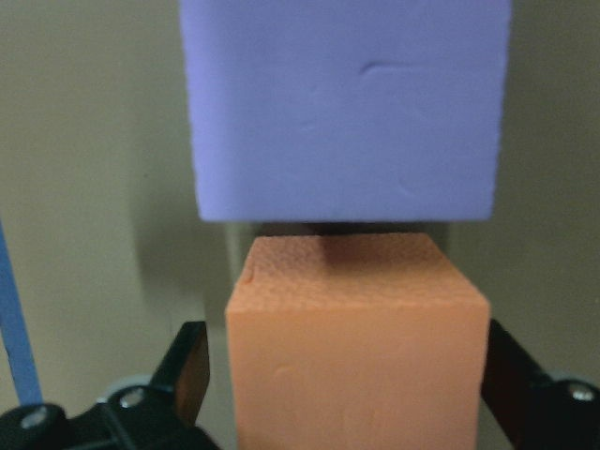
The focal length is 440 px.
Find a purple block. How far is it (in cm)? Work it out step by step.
Location: (349, 110)
Opposite edges: (189, 110), (501, 110)
Size in the image = 501 - 189 = 312 px
True size ~ 5.8 cm
Depth = focal length * true size / size in the image = 440 * 5.8 / 312 = 8.2 cm
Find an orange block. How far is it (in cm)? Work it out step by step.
Location: (357, 332)
Opposite edges: (229, 341), (486, 341)
Size in the image = 486 - 229 = 257 px
True size ~ 6.0 cm
Depth = focal length * true size / size in the image = 440 * 6.0 / 257 = 10.3 cm
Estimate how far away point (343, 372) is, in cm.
10.4
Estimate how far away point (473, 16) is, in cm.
7.8
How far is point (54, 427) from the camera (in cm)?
9.1
